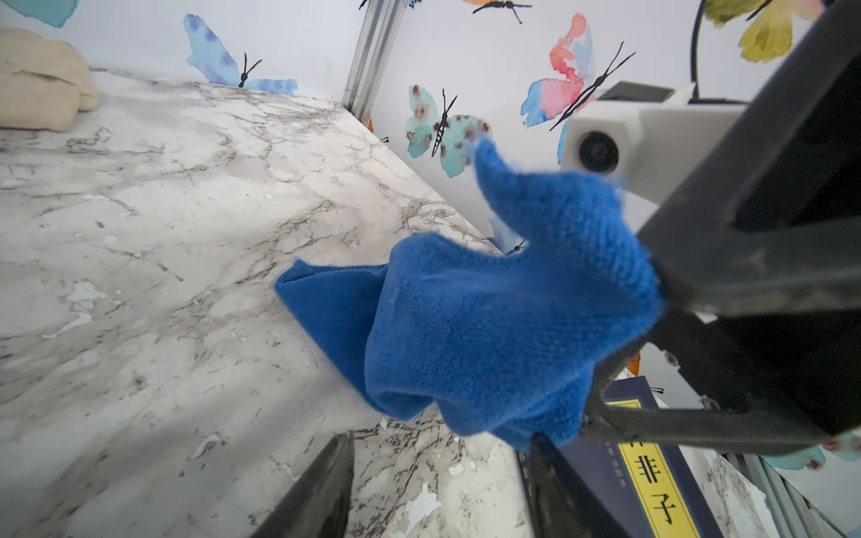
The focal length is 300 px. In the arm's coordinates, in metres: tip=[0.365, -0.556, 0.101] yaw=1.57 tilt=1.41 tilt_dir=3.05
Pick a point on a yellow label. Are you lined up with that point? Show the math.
Yellow label: at (668, 514)
Going straight down, the gripper lands at: (350, 521)
Offset right in the image ≈ 0.204 m
Offset up in the image ≈ 0.022 m
Image right, in the arm's axes = (cos(yaw), sin(yaw)) = (cos(1.57), sin(1.57)) = (0.001, 1.000)
Image up, in the arm's axes = (-sin(yaw), cos(yaw)) = (-1.000, 0.001)
Move = offset right × image right + offset up × image up = 0.204 × (0.001, 1.000) + 0.022 × (-1.000, 0.001) = (-0.022, 0.204) m
Target = tip + move = (0.365, -0.556) + (-0.022, 0.204) = (0.343, -0.352) m
Distance to move = √((-0.022)² + 0.204²) = 0.205 m
Lined up (within 0.02 m)? 0.205 ≥ 0.02, so no
